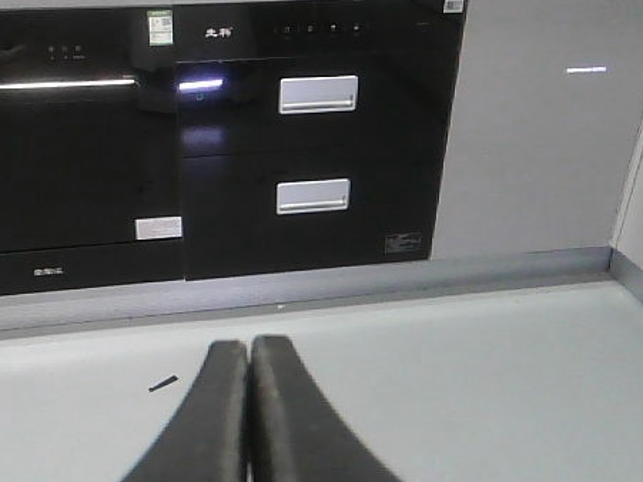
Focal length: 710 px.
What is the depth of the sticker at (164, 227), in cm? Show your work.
Actual size ≈ 9.8 cm
Endpoints: (135, 229), (181, 226)
Size in the image = √((181 - 135)² + (229 - 226)²) = 46 px
Depth = focal length · actual size / size in the image = 710 · 9.8 / 46 = 151.3 cm
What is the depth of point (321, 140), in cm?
149.9
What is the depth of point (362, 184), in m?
1.57
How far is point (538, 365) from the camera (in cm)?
150.7
